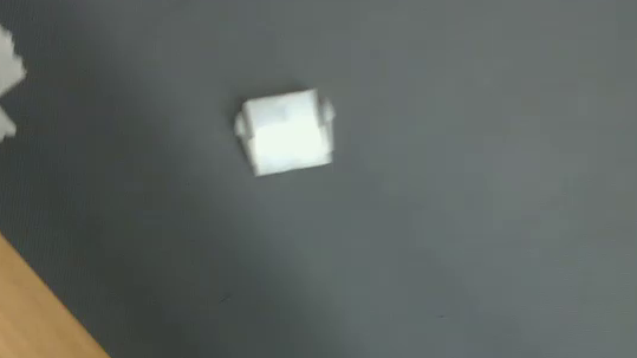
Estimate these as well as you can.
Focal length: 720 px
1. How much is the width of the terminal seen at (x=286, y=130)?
34 mm wide.
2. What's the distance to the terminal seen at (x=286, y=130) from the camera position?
The camera is 247 mm from the terminal seen at (x=286, y=130).
